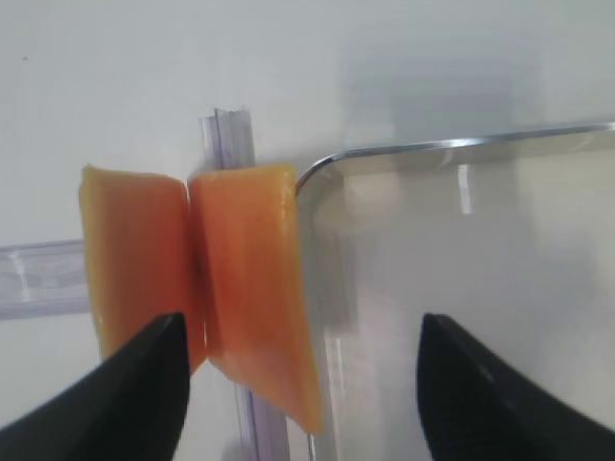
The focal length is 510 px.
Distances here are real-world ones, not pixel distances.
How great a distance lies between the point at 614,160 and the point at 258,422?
19.9 cm

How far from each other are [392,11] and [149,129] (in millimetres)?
120

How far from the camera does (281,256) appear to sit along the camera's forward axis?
6.15 inches

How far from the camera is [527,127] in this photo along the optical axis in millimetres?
223

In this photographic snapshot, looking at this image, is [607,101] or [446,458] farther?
[607,101]

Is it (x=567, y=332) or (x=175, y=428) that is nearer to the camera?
(x=175, y=428)

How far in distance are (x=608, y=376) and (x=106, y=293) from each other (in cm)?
21.4

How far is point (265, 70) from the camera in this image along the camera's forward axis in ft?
0.75

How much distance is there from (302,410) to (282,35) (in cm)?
15.5

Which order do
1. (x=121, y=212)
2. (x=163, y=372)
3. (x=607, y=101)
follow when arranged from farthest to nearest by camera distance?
(x=607, y=101) > (x=121, y=212) > (x=163, y=372)

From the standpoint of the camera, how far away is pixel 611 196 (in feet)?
0.74

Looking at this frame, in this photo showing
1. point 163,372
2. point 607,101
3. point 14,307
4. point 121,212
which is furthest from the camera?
point 14,307

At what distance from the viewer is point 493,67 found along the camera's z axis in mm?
221

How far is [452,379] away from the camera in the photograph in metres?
0.10

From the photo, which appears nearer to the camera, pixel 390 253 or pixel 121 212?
pixel 121 212

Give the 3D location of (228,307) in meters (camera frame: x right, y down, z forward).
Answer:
(-0.029, 0.028, 0.191)

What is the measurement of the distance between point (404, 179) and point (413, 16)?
0.07 metres

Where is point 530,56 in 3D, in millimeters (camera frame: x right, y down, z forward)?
(94, -74, 220)

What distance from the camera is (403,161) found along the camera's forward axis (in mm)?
227

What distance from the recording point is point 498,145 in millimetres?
221

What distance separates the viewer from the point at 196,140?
234 millimetres

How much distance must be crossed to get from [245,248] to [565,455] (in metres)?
0.12

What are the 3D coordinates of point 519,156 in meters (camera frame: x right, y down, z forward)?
(0.093, -0.032, 0.227)
